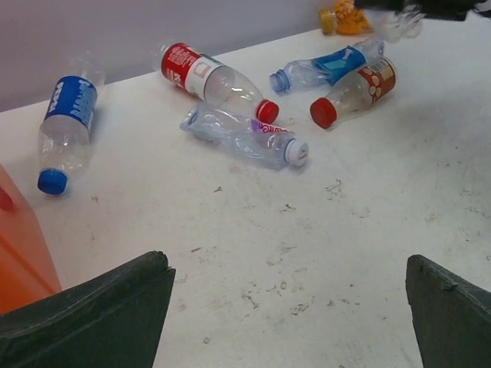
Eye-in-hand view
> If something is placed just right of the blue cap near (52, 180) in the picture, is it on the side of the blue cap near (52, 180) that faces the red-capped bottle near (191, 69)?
Yes.
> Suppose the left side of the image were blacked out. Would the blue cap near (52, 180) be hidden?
Yes.
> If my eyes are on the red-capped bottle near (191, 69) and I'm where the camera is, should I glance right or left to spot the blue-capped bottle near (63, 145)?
Left.
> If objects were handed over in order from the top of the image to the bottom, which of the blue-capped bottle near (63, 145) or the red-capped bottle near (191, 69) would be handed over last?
The blue-capped bottle.
